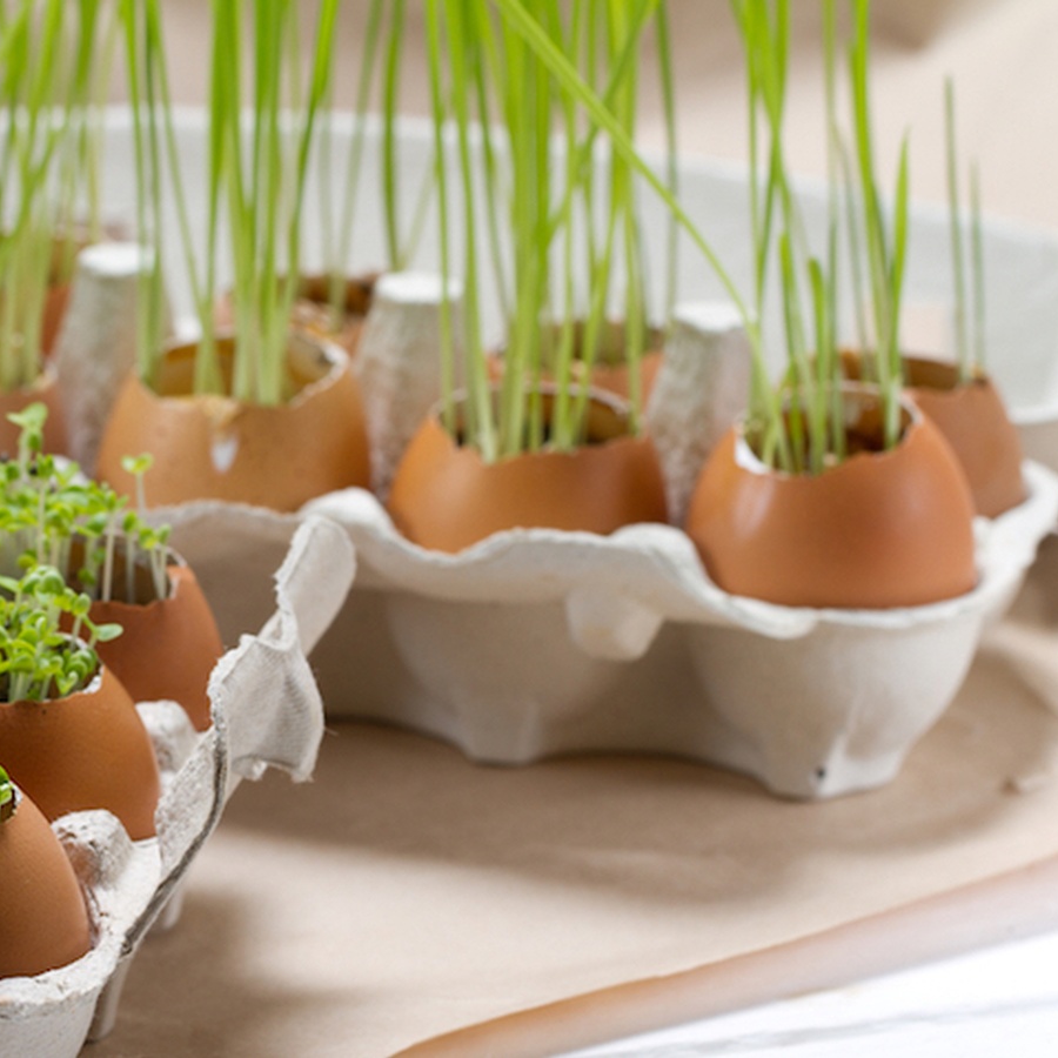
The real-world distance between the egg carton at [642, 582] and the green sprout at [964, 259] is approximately 19.4 centimetres.
